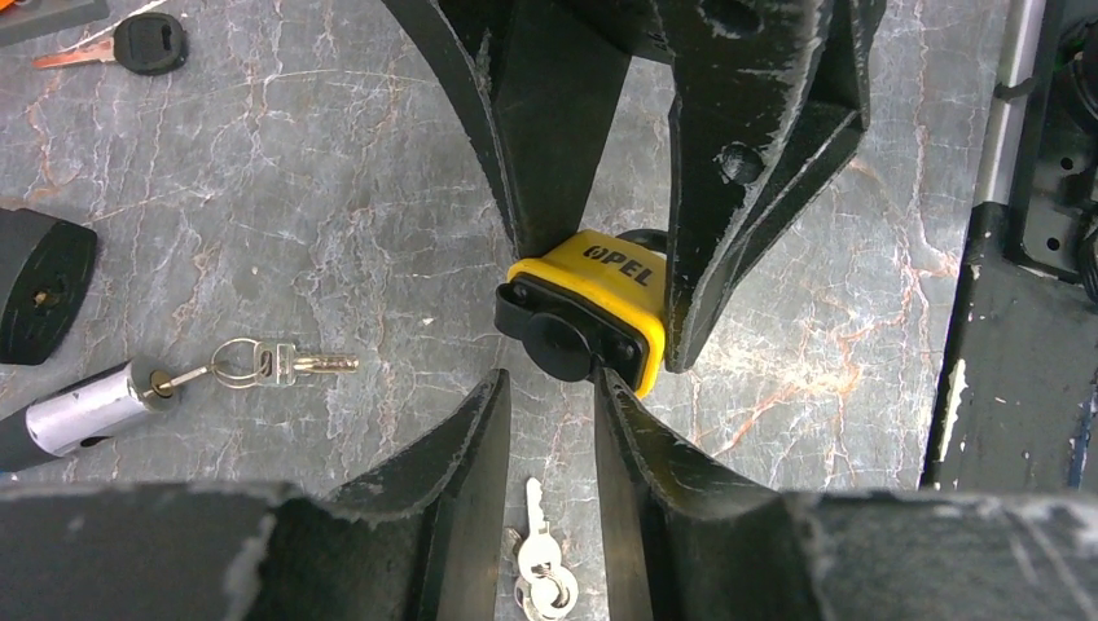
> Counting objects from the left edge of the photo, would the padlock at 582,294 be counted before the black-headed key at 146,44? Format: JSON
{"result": "no"}
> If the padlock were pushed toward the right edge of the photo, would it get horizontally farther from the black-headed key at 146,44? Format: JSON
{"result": "yes"}
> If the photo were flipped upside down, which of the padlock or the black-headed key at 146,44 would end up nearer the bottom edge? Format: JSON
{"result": "the black-headed key"}
